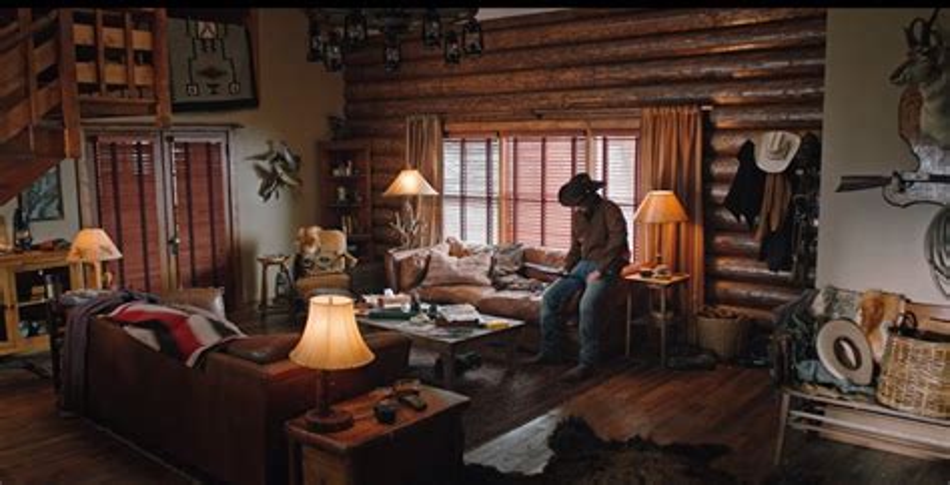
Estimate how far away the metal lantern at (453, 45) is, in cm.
510.2
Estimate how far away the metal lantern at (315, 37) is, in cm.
503.5
